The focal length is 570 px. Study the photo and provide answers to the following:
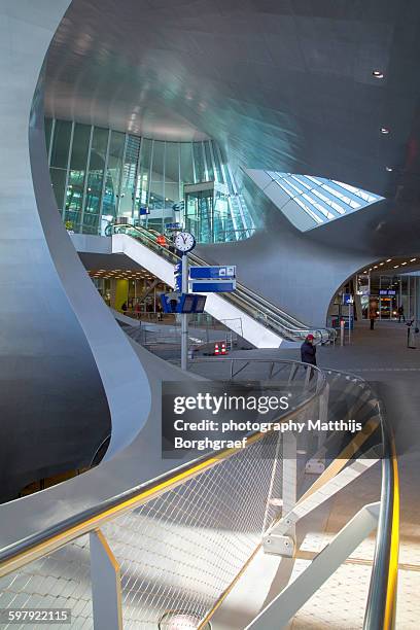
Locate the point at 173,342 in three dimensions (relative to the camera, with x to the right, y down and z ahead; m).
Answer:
(-1.58, 1.18, 24.52)

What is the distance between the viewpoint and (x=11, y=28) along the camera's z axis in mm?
10383

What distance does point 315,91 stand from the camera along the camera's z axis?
41.0 ft

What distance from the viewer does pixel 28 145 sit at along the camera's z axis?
10953 mm

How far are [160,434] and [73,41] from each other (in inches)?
579

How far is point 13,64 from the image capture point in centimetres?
1060

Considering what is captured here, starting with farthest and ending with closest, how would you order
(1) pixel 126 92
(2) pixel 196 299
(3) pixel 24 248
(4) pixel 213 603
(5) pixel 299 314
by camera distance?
(5) pixel 299 314
(1) pixel 126 92
(2) pixel 196 299
(3) pixel 24 248
(4) pixel 213 603

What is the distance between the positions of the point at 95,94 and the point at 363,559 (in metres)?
29.0

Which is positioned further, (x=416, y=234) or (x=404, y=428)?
(x=416, y=234)

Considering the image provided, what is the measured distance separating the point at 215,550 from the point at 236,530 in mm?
205

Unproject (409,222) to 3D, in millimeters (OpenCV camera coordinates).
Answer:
(9275, -4290, 26391)

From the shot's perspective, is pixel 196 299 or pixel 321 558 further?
pixel 196 299

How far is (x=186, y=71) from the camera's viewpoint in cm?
1483

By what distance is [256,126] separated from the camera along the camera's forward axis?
56.3 feet

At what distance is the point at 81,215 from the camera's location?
129 ft

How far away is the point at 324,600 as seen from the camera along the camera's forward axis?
122 inches

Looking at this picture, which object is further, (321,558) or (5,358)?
(5,358)

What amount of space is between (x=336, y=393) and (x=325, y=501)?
3969 mm

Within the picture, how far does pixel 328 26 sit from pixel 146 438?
24.0 feet

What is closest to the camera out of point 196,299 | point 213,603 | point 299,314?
point 213,603

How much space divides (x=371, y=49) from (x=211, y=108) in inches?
333

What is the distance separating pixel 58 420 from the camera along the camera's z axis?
14062 millimetres

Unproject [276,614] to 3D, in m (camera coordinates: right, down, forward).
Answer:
(0.29, 1.30, 2.47)
